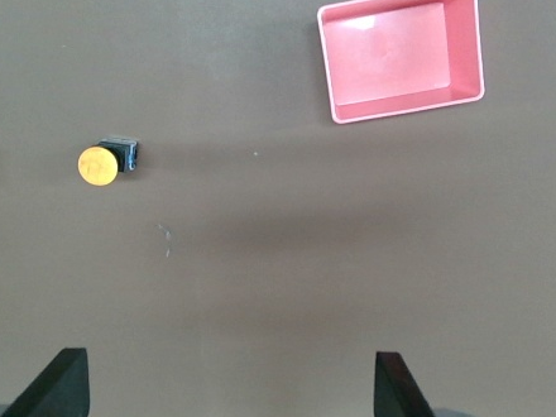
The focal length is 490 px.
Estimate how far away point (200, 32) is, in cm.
51.8
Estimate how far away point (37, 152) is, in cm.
55.5
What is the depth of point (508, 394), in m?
0.614
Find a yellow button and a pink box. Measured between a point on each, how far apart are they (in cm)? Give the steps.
Yellow button: at (97, 166), depth ≈ 47.5 cm
Pink box: at (401, 51), depth ≈ 51.4 cm
Difference in the image plane ≈ 32.9 cm
Depth difference = 51.4 - 47.5 = 3.9 cm
Straight-line distance = √(difference in the image plane² + depth difference²) = √(32.9² + 3.9²) = 33.1 cm
